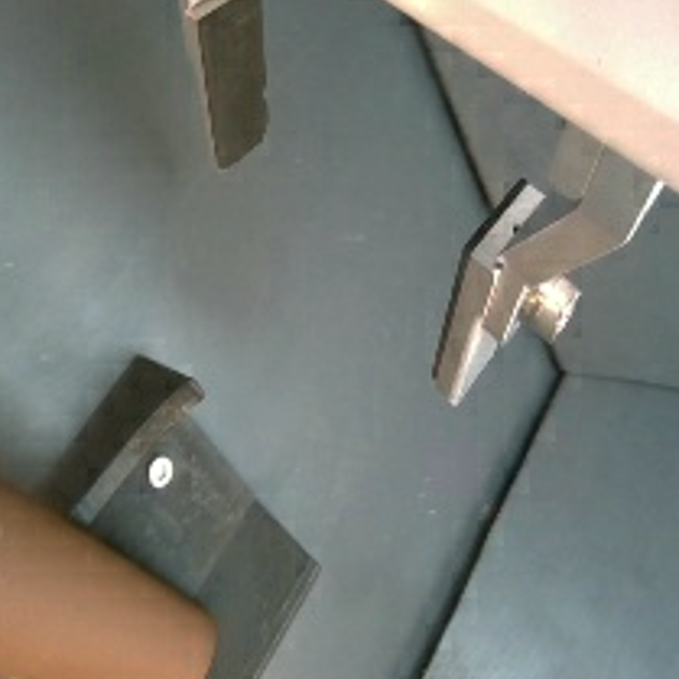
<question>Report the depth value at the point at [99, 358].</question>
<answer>around 8.2 inches</answer>
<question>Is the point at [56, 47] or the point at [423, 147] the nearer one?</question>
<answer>the point at [56, 47]</answer>
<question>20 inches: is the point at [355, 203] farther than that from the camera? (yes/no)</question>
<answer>no</answer>
